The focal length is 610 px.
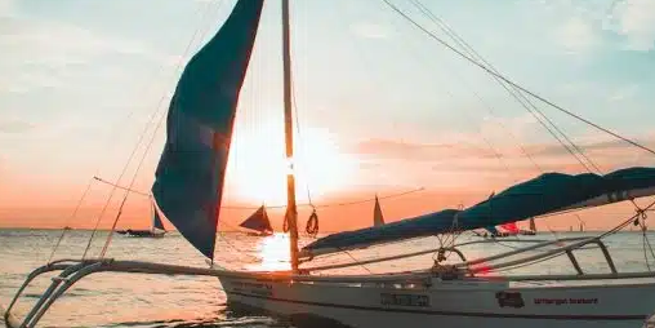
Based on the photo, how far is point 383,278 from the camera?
1178 cm

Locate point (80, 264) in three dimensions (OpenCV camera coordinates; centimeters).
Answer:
(-519, 218, 1333)

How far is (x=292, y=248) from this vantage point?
14984 mm

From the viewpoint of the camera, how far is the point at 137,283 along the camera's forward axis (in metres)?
31.4

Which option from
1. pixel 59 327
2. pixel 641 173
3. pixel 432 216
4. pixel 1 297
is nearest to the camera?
pixel 641 173

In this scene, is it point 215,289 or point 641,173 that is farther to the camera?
point 215,289

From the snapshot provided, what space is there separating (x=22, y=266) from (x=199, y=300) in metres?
25.5

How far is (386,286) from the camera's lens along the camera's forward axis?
39.0 feet

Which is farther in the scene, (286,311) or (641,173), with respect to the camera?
(286,311)

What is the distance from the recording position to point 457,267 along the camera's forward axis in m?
11.3

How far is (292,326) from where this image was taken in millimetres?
13982

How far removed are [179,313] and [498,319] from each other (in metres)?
12.3

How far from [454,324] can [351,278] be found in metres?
2.35

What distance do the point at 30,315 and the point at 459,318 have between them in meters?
8.81

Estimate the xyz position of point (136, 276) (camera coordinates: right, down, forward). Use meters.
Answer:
(-10.89, 6.63, 35.84)

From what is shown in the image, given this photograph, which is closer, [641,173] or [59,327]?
[641,173]

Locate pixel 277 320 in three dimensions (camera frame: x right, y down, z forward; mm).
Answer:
(-1157, 3805, 14578)

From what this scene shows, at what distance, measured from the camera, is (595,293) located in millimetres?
9470

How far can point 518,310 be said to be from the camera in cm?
1016

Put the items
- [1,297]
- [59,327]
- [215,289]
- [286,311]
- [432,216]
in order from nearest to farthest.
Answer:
[432,216]
[286,311]
[59,327]
[1,297]
[215,289]

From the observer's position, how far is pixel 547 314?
32.5 feet

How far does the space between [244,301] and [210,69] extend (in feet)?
21.1

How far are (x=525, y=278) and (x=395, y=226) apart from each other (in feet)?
9.64
